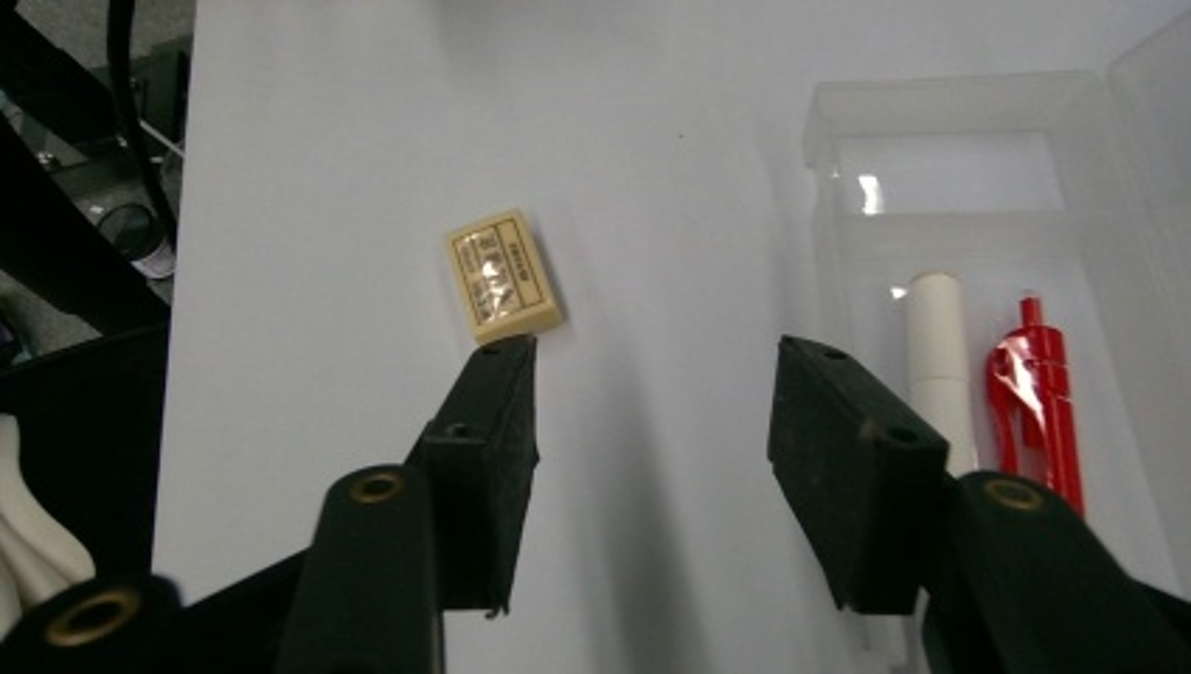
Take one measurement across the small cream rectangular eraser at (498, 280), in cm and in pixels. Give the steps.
True size ~ 2.4 cm
Edge pixels: (458, 294), (543, 265)
Size in the image = sqrt((543 - 458)**2 + (294 - 265)**2) = 90 px
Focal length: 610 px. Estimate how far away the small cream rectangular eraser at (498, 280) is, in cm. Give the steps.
Depth = focal length * true size / size in the image = 610 * 2.4 / 90 = 16.3 cm
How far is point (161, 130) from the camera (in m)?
1.12
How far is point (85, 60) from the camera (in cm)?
126.8
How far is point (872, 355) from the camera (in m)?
0.15
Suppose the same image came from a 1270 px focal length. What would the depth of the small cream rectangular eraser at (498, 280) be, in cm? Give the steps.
Depth = focal length * true size / size in the image = 1270 * 2.4 / 90 = 33.9 cm
